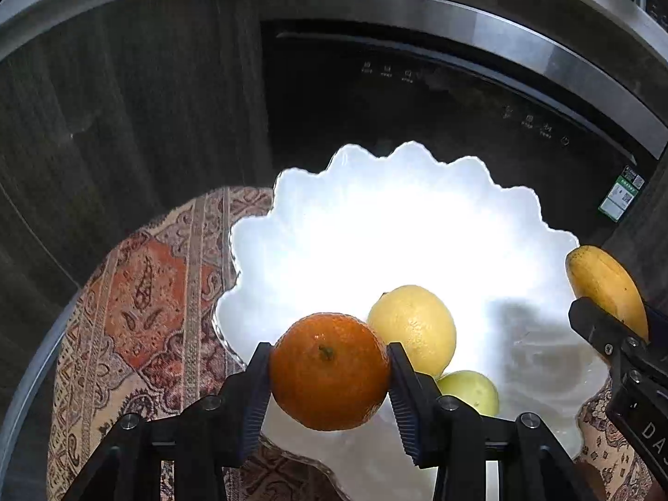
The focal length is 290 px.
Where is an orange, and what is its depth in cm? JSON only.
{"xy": [328, 366], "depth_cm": 8.8}
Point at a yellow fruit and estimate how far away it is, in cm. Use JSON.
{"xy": [411, 316], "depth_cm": 15.7}
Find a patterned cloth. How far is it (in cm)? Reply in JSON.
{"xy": [143, 350], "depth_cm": 19.4}
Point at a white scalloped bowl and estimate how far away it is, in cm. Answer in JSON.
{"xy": [369, 226], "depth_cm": 24.3}
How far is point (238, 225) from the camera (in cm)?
17.8
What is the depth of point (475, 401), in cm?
13.6
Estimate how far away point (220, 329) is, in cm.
13.7
